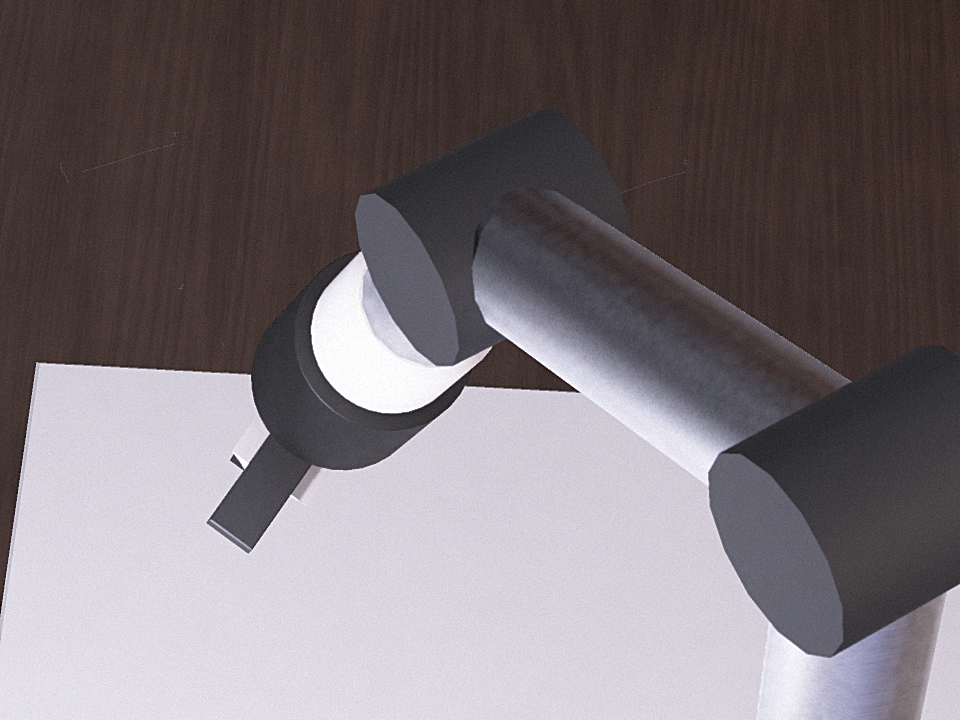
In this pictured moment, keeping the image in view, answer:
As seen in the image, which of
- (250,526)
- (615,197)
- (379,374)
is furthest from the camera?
(250,526)

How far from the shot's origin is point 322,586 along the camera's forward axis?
5.275 ft

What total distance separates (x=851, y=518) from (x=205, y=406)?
0.856m

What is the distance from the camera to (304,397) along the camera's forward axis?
3.745 feet

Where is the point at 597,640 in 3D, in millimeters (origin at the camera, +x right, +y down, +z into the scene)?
(53, 126, 1596)

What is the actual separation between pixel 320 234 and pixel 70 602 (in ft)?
3.596

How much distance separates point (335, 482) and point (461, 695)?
0.126 m

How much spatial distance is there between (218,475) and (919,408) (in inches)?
32.46

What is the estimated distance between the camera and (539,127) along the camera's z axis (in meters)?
1.022

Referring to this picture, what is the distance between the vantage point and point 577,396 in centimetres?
167.2

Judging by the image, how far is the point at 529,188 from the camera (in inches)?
39.64

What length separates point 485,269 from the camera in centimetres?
99.2

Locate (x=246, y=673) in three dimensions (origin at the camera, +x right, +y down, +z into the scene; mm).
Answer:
(-104, 139, 1581)

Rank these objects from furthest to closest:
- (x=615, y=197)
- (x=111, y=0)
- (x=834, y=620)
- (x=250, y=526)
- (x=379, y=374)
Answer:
(x=111, y=0) → (x=250, y=526) → (x=379, y=374) → (x=615, y=197) → (x=834, y=620)

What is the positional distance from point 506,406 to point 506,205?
2.203 ft

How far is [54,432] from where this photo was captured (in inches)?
65.00

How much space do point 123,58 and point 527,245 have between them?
71.68 inches

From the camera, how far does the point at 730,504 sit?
0.865 m

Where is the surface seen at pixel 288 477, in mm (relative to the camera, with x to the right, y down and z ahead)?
(-64, 39, 1186)

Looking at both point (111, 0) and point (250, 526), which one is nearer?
point (250, 526)

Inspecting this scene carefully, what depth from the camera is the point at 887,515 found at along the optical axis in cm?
83.6

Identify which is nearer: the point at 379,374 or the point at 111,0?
the point at 379,374

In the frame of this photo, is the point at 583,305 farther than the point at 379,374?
No
